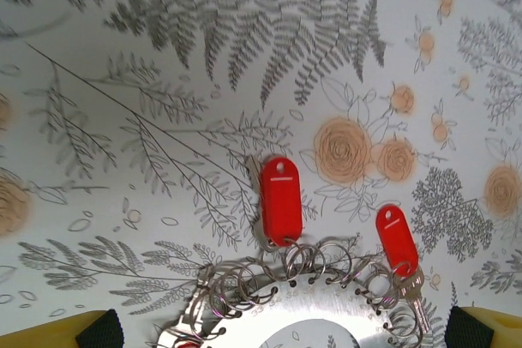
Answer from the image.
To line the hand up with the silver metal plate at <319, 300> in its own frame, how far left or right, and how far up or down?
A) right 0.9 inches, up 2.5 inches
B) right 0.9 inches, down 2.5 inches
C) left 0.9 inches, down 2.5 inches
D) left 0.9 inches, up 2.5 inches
B) right 0.9 inches, down 2.5 inches
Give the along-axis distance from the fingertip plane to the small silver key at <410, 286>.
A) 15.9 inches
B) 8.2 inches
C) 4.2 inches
C) 4.2 inches
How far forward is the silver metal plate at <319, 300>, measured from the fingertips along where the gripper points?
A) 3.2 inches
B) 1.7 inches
A) 3.2 inches
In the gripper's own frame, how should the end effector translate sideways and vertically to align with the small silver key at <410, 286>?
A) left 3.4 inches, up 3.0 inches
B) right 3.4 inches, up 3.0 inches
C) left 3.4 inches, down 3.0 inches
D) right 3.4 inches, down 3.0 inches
D) right 3.4 inches, down 3.0 inches
